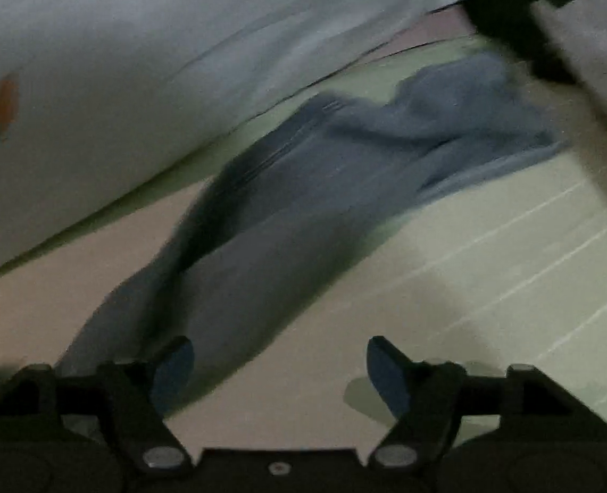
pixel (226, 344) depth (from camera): 9.6 inches
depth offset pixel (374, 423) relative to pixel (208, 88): -5.5 inches
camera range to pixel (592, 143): 10.9 inches
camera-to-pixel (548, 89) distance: 13.2 inches
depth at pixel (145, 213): 14.0 inches
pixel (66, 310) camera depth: 11.7 inches
